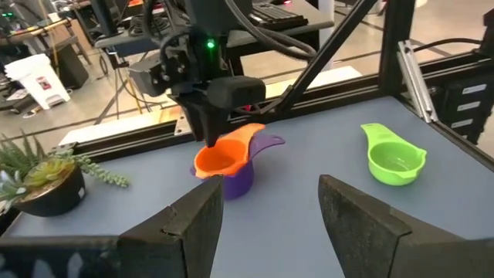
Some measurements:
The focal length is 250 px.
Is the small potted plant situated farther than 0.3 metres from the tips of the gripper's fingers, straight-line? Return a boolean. true
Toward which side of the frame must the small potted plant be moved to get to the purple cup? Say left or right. right
